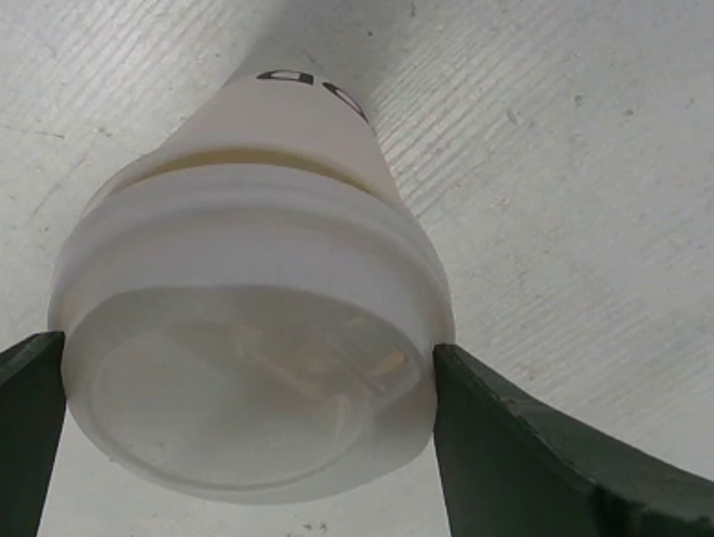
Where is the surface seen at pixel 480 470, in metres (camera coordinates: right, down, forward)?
(0.019, 0.031, 0.114)

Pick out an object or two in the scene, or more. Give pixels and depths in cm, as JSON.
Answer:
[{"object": "round-lidded paper cup", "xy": [255, 374], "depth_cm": 13.8}]

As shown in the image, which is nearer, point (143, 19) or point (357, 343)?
point (357, 343)

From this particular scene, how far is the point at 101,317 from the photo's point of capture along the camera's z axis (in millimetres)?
126

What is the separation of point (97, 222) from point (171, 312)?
2.4 centimetres

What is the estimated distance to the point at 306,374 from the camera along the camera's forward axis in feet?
0.454

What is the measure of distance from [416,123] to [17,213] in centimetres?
15.6

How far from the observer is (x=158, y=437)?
151 millimetres

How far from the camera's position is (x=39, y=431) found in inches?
4.93

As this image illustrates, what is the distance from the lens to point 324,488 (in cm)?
16.5

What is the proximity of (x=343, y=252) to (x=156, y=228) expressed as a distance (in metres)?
0.033

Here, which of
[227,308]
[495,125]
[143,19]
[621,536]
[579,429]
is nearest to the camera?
[621,536]

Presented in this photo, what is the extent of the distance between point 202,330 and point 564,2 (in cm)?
17.1

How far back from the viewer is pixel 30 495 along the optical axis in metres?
0.120

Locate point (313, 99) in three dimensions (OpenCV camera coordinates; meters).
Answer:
(-0.013, -0.050, 0.214)

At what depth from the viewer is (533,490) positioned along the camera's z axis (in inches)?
3.58

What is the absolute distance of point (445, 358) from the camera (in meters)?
0.136

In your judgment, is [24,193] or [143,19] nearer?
[143,19]
